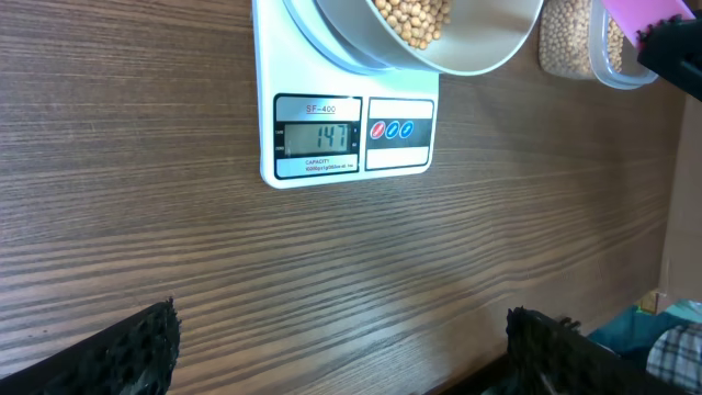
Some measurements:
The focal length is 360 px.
**I'd like the distance from the camera to the display at pixel 310,137. Use centimetres. Return JSON.**
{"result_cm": 24.1}

**What's the grasp width for the display at pixel 310,137 in centimetres? Return JSON.**
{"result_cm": 1.9}

**Guess how far the bowl at pixel 486,33 is from the lens. Use centimetres. Return JSON.**
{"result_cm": 23.5}

**Report the depth value at the scale at pixel 347,108. Use centimetres. Return JSON.**
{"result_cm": 25.1}

